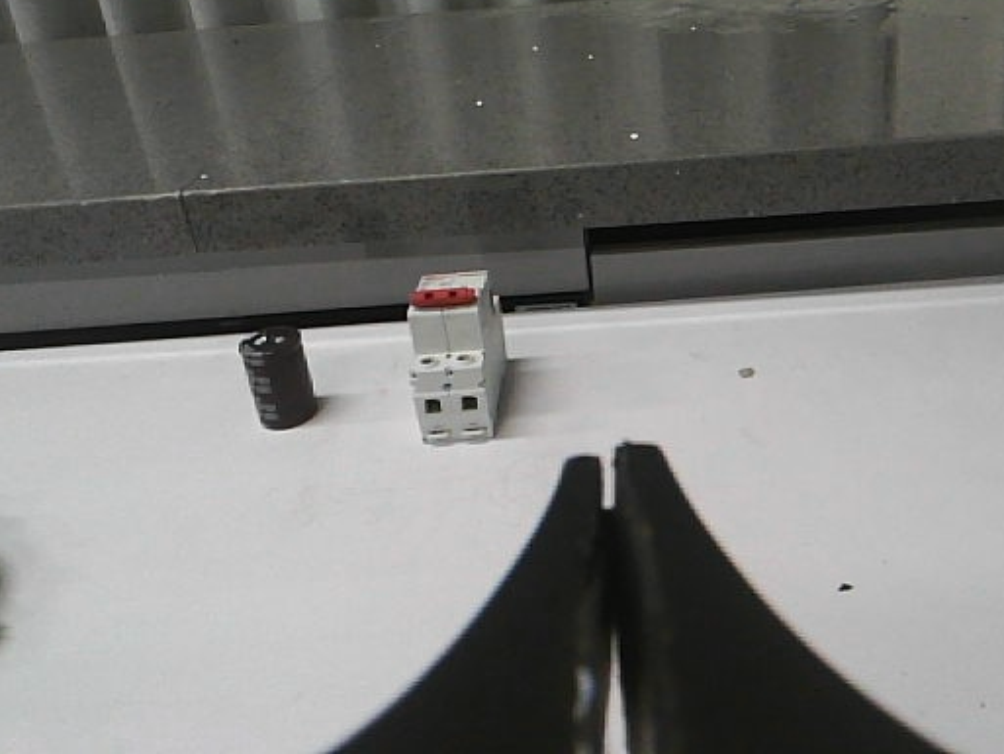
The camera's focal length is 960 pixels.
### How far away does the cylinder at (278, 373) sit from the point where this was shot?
486 millimetres or so.

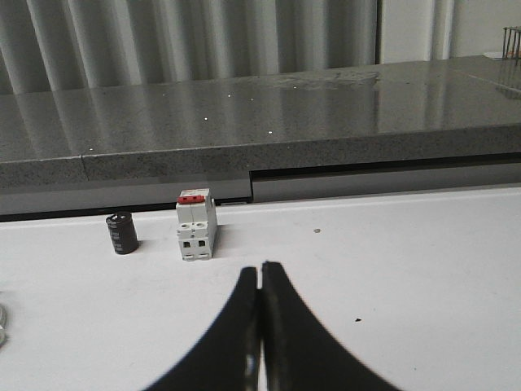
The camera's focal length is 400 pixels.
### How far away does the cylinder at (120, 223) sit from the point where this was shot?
483 millimetres or so.

